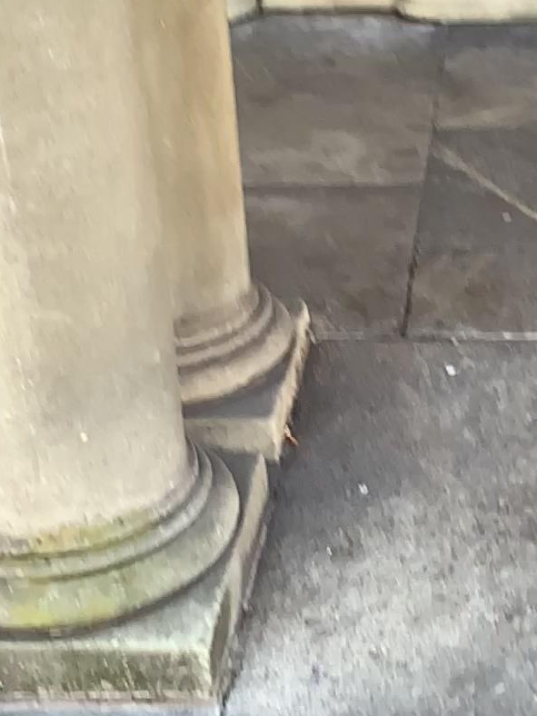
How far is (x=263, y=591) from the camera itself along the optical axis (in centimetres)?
248

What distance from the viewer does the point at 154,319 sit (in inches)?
87.2

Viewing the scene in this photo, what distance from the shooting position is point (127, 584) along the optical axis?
88.7 inches

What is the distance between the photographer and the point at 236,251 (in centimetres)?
288

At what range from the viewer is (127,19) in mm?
2045

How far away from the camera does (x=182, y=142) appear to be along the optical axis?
2423 mm

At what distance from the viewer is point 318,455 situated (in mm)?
2855
